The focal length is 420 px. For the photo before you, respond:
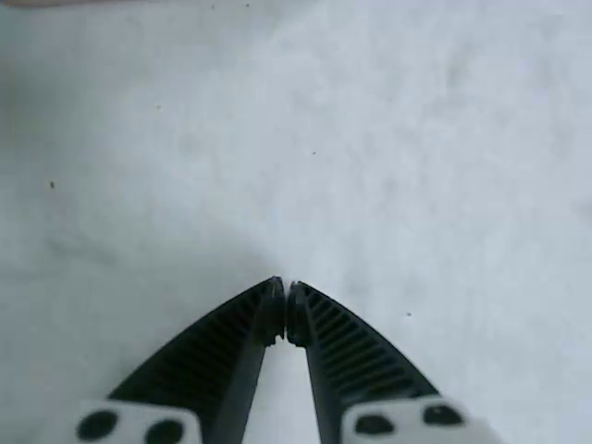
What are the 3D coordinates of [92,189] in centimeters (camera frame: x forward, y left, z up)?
(13.3, 6.8, 1.1)

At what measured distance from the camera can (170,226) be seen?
135mm

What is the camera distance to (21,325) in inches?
4.98

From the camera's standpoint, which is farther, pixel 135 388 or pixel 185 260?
pixel 185 260

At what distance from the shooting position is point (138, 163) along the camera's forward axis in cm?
13.5

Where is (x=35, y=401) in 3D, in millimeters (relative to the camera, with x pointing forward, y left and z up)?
(125, 81, -54)

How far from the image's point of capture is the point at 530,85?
0.502ft

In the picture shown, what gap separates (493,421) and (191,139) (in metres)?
0.14

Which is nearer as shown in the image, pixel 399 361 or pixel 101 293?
pixel 399 361

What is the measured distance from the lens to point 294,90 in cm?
14.4

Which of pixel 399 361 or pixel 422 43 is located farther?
pixel 422 43

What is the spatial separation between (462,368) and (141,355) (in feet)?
0.34

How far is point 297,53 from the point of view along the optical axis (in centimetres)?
14.5

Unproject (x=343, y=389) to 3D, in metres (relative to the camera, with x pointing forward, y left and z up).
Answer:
(0.085, -0.008, -0.034)

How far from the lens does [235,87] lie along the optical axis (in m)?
0.14

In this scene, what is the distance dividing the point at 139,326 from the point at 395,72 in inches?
4.77

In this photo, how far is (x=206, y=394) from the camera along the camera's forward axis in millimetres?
84

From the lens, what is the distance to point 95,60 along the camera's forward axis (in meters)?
0.14

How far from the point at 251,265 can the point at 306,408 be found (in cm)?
4.9

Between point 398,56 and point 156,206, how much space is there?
0.321 ft

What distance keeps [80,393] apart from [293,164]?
0.10 meters
